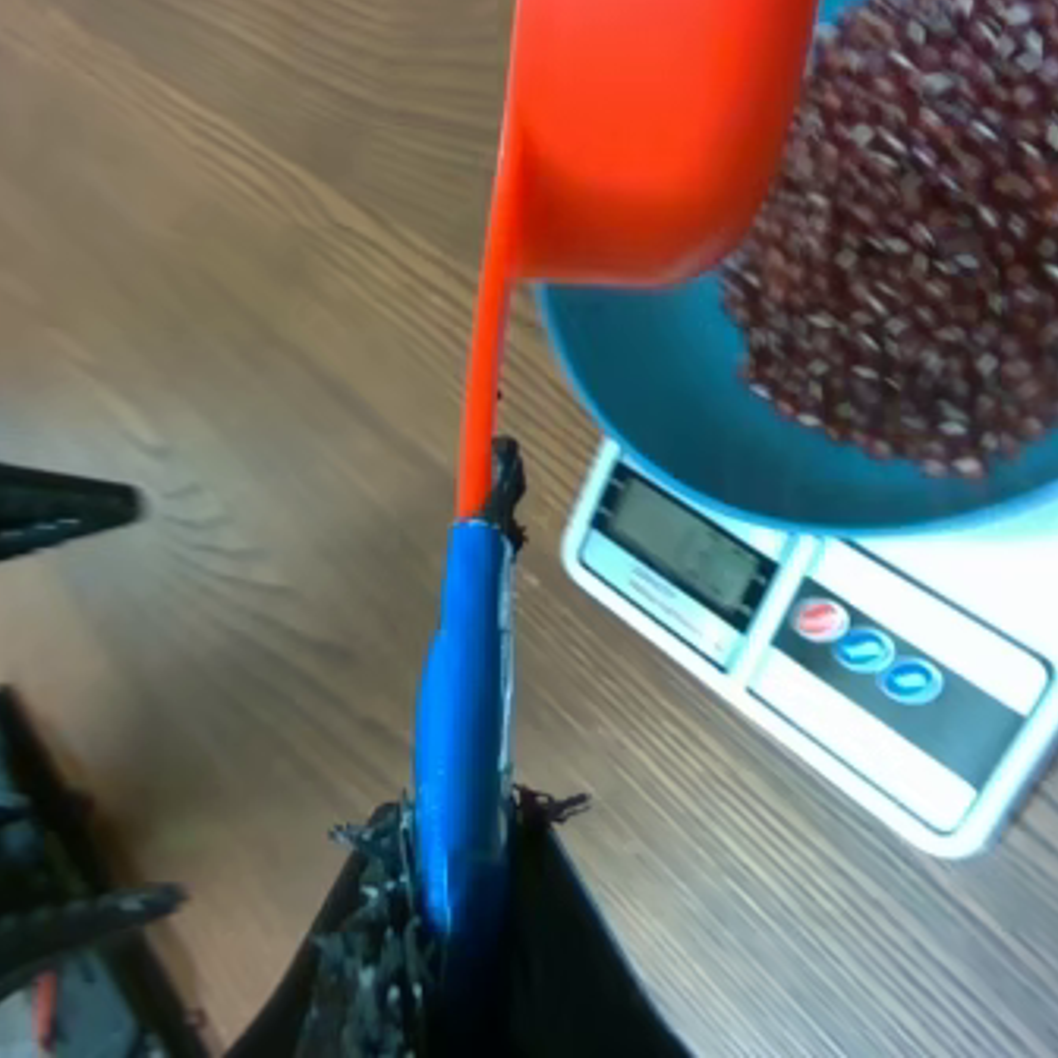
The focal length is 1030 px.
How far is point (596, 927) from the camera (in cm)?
6.9
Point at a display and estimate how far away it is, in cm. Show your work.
Pixel: (656, 524)
Opposite edges: (617, 503), (747, 587)
Apparent span = √((747 - 617)² + (587 - 503)²) = 155 px
Real span ≈ 5.0 cm
Depth = focal length · real span / apparent span = 1030 · 5.0 / 155 = 33.2 cm
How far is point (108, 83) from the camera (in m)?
0.625
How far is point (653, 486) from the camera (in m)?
0.326
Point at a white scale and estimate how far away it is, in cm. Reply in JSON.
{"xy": [908, 650], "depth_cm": 26.8}
